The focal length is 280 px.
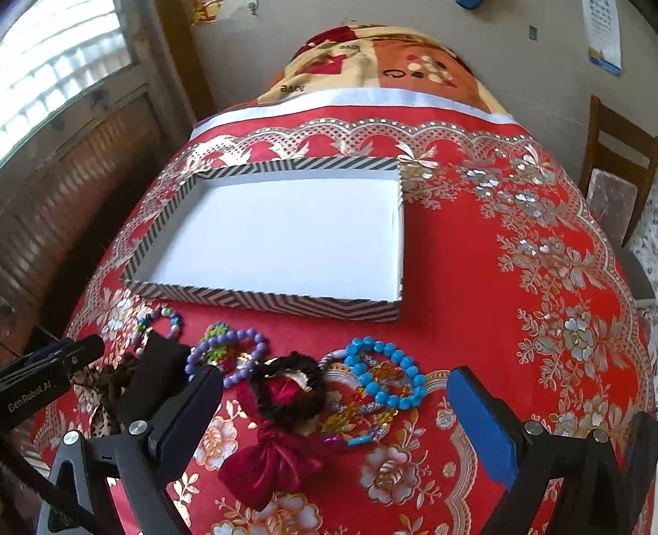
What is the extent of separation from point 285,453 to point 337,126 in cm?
47.5

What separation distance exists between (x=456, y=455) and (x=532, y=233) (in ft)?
0.92

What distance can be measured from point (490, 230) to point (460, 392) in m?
0.27

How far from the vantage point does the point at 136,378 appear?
0.634 ft

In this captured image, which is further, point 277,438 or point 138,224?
point 138,224

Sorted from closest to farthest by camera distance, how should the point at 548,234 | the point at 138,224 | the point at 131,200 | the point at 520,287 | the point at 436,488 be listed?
the point at 436,488 → the point at 520,287 → the point at 548,234 → the point at 138,224 → the point at 131,200

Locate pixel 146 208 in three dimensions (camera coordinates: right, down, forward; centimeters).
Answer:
(-35.4, -12.3, 44.8)

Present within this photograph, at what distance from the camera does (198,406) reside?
0.265ft

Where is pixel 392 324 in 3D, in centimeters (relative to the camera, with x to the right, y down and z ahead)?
(5.6, 5.0, 23.8)

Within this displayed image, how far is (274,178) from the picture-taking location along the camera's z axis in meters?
0.40

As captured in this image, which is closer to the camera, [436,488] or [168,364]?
[436,488]

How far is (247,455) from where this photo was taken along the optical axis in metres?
0.17

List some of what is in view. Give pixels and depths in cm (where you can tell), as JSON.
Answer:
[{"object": "black scrunchie", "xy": [290, 390], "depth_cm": 18.9}, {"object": "blanket", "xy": [394, 72], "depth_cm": 49.6}, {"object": "red floral cloth", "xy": [529, 287], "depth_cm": 23.7}, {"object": "blue bead bracelet", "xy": [385, 377]}, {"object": "wooden chair", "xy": [620, 171]}, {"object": "purple bead bracelet", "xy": [225, 355]}]

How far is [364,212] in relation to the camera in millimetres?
332

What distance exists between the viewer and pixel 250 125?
1.622ft

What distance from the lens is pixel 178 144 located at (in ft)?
2.33

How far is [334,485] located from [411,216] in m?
0.29

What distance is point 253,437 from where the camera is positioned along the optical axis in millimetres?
188
